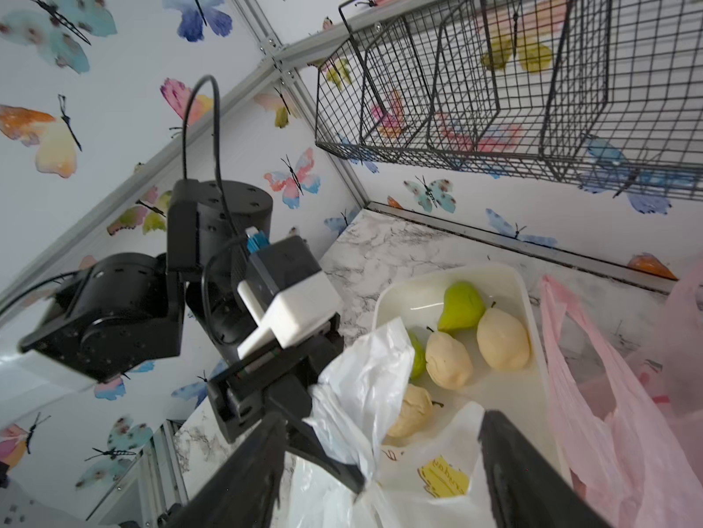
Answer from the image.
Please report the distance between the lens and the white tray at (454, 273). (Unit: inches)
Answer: 19.1 inches
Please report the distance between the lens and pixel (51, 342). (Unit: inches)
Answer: 7.8 inches
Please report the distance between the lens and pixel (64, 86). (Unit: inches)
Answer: 20.4 inches
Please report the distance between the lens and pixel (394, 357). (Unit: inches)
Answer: 6.9 inches
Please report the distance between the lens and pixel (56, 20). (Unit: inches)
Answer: 19.4 inches
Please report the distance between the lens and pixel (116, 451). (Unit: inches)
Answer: 27.7 inches
